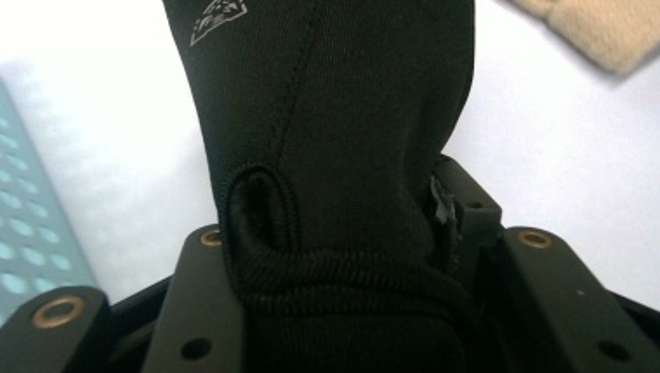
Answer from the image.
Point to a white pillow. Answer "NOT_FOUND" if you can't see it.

NOT_FOUND

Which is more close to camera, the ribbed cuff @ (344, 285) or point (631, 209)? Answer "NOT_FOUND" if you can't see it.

ribbed cuff @ (344, 285)

